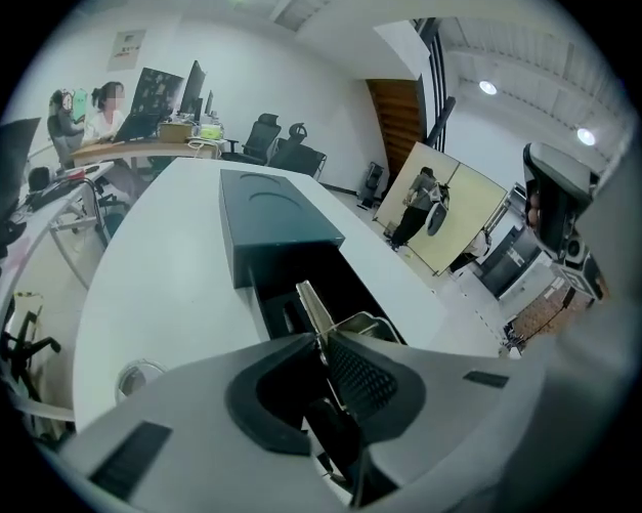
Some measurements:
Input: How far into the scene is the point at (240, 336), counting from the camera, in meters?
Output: Somewhere near 0.155 meters.
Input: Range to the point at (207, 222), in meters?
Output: Estimated at 0.266 meters.
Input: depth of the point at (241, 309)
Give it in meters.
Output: I'd estimate 0.179 meters.
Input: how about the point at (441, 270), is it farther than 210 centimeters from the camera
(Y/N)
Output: Y
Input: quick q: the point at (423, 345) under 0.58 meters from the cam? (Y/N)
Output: Y
